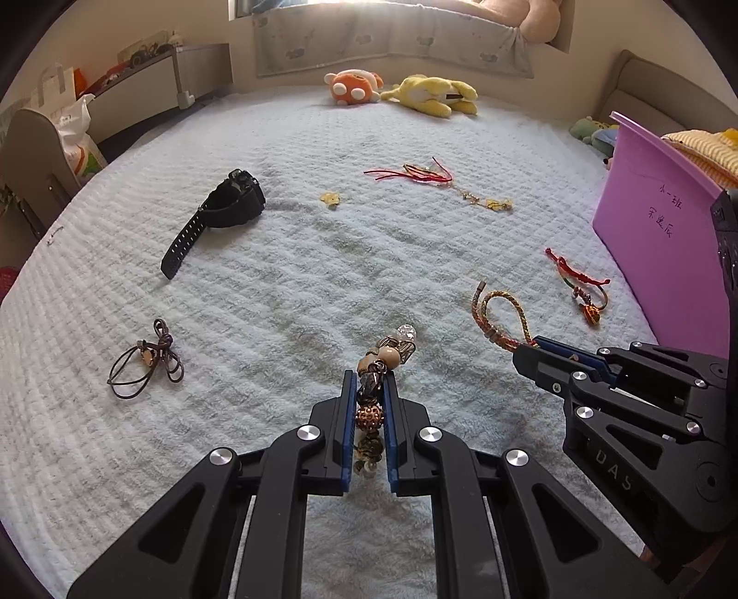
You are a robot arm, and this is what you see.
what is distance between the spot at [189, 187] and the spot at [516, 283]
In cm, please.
Approx. 42.4 cm
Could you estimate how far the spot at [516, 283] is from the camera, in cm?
Approx. 22.4 cm
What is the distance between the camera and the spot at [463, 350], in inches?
Approx. 7.1 in
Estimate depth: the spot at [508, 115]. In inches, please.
Approx. 28.4 in
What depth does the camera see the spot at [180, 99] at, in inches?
Approx. 20.5 in
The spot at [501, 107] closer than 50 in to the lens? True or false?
True
